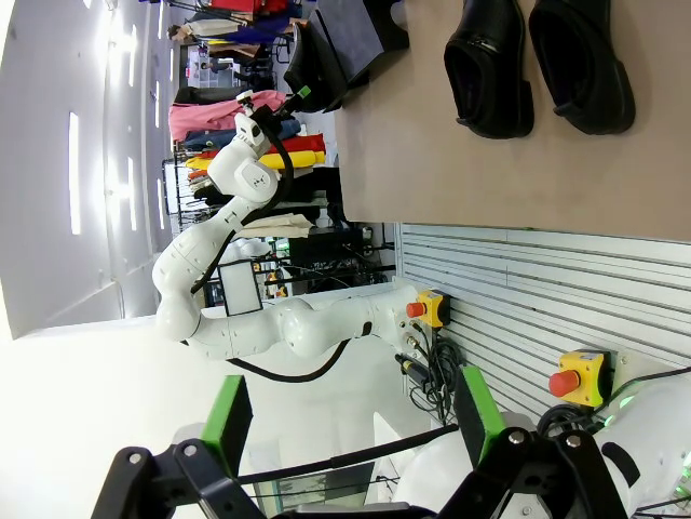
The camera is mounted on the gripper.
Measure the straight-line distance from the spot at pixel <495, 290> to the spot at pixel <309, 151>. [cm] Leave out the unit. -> 165.9
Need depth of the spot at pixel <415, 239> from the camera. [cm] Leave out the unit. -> 110.6
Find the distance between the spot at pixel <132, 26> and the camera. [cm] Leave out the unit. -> 406.6
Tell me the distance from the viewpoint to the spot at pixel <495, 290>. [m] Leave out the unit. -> 0.790
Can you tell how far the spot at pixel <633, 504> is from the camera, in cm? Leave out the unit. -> 27.5
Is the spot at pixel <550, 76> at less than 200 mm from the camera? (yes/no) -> No.
